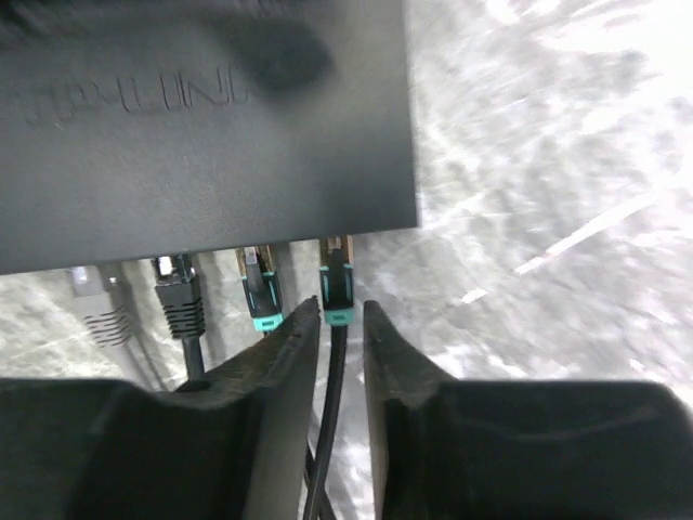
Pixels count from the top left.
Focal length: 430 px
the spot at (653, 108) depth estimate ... 158 millimeters
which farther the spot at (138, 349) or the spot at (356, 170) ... the spot at (138, 349)
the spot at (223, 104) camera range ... 125 millimeters
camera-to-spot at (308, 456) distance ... 185 millimeters
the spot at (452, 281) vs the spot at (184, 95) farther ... the spot at (452, 281)
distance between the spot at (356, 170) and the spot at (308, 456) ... 127 millimeters
